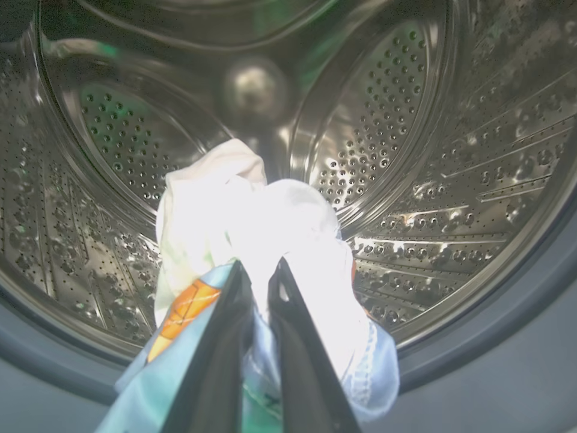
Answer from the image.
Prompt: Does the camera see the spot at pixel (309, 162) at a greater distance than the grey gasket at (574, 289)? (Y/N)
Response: Y.

